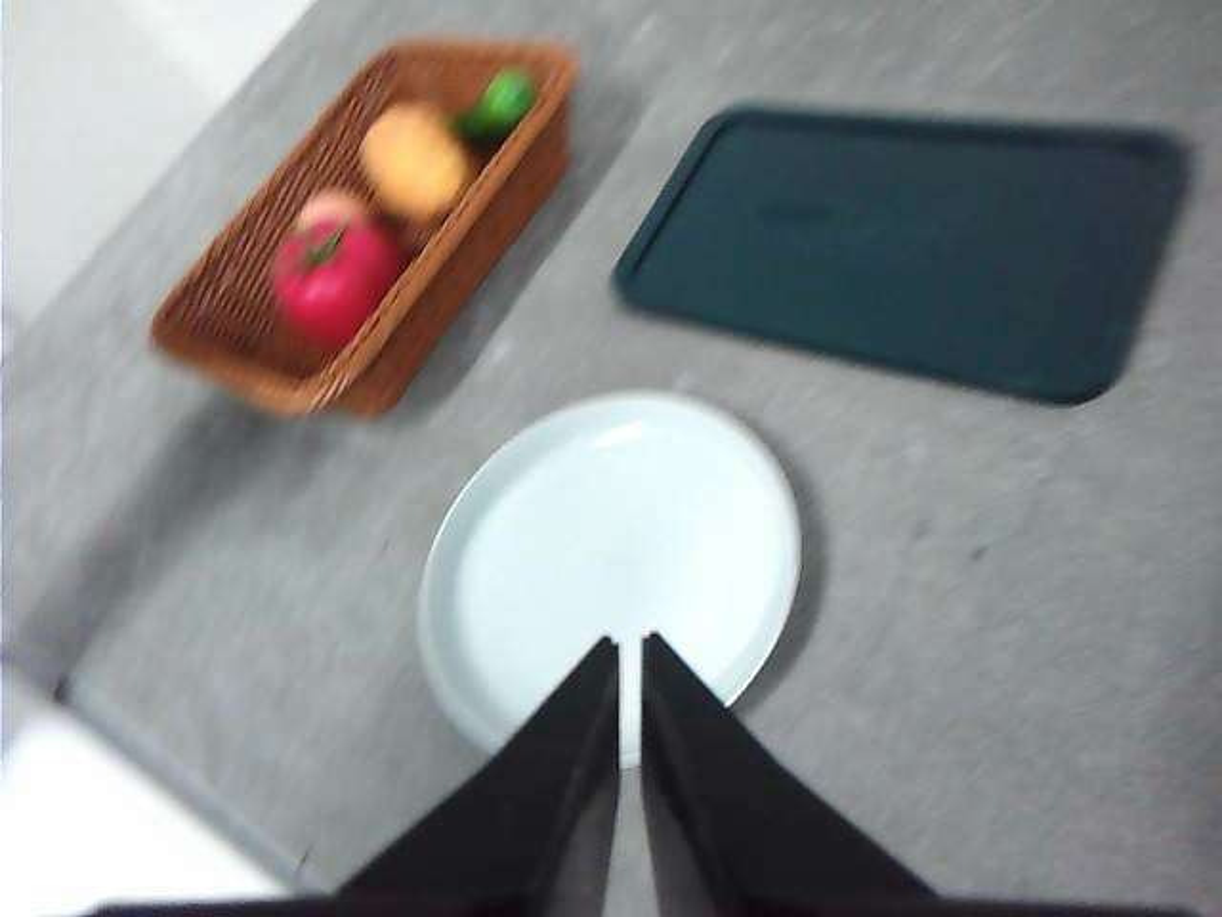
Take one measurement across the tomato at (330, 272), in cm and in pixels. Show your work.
Physical size ≈ 8.1 cm
Edge pixels: (290, 324), (371, 222)
Size in the image = √((371 − 290)² + (324 − 222)²) = 130 px
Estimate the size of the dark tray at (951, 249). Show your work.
Physical size ≈ 26.6 cm
Edge pixels: (675, 171), (1152, 278)
Size in the image = √((1152 − 675)² + (278 − 171)²) = 489 px
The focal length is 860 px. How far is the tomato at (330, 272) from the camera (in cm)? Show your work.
Depth = focal length × physical size ÷ size in the image = 860 × 8.1 ÷ 130 = 53.6 cm
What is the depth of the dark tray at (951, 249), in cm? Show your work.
Depth = focal length × physical size ÷ size in the image = 860 × 26.6 ÷ 489 = 46.8 cm
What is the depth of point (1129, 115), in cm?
43.5
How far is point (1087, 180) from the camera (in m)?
0.42
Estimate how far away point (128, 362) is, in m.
0.66
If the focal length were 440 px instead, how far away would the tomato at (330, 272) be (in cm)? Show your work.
Depth = focal length × physical size ÷ size in the image = 440 × 8.1 ÷ 130 = 27.4 cm
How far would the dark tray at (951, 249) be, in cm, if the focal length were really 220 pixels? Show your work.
Depth = focal length × physical size ÷ size in the image = 220 × 26.6 ÷ 489 = 12.0 cm
